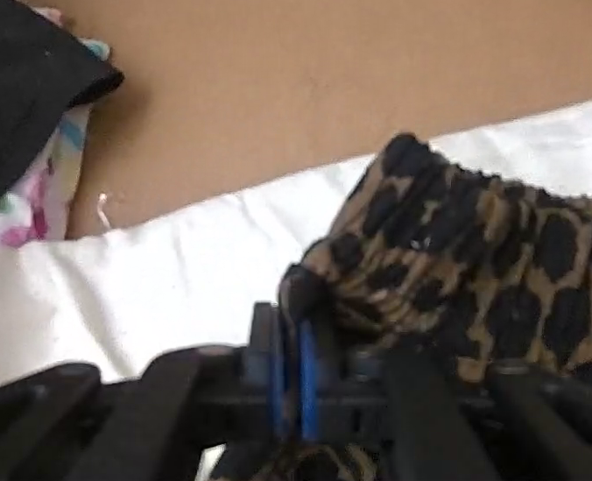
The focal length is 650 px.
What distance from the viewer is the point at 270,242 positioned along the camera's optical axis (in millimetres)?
222

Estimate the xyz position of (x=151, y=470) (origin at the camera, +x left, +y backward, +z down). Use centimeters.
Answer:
(1.5, -6.4, 2.4)

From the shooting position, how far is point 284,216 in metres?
0.227

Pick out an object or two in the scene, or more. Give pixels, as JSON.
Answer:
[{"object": "sheet", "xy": [131, 293]}]

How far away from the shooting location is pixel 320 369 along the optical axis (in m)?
0.105

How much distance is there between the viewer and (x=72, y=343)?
0.217 metres

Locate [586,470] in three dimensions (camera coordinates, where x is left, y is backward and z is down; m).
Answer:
(-0.031, -0.062, 0.026)

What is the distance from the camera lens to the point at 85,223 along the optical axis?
285 mm

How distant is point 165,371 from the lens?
0.092 meters

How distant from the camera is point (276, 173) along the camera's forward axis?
271 mm

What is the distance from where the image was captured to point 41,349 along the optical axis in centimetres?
21.8
